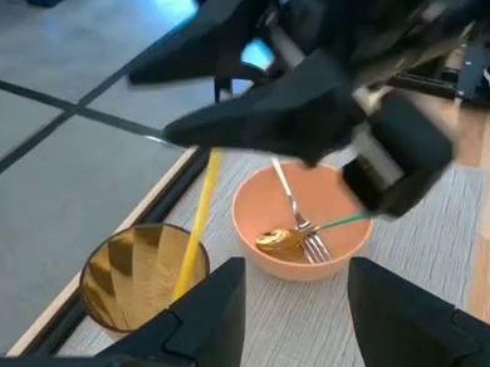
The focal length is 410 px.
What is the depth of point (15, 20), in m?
2.819
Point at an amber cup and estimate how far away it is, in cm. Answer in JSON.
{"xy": [136, 277], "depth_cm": 30.4}
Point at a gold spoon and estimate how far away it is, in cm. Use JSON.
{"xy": [277, 239], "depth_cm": 45.9}
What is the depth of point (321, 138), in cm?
20.1
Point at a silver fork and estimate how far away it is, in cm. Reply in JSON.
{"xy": [300, 223], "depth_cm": 47.0}
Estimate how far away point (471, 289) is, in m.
0.447
